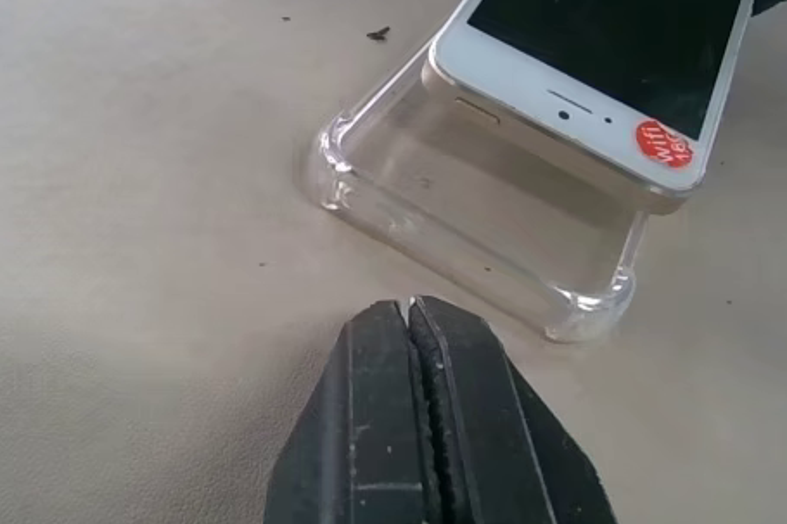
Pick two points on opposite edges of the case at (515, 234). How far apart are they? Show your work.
Actual span ~ 6.2 cm
Endpoints: (355, 109), (618, 315)
Span in the image = sqrt((618 - 355)**2 + (315 - 109)**2) = 334 px
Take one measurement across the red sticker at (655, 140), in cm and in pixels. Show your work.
Actual span ~ 1.1 cm
Endpoints: (636, 129), (689, 162)
Span in the image = sqrt((689 - 636)**2 + (162 - 129)**2) = 62 px
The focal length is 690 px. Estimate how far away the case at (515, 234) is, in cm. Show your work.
Depth = focal length * actual span / span in the image = 690 * 6.2 / 334 = 12.8 cm
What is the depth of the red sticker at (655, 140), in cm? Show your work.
Depth = focal length * actual span / span in the image = 690 * 1.1 / 62 = 12.2 cm
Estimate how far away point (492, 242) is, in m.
0.12
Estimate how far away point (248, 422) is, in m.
0.09
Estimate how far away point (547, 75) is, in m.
0.13
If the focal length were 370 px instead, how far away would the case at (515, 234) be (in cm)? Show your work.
Depth = focal length * actual span / span in the image = 370 * 6.2 / 334 = 6.9 cm
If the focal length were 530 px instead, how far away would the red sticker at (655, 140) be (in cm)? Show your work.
Depth = focal length * actual span / span in the image = 530 * 1.1 / 62 = 9.4 cm
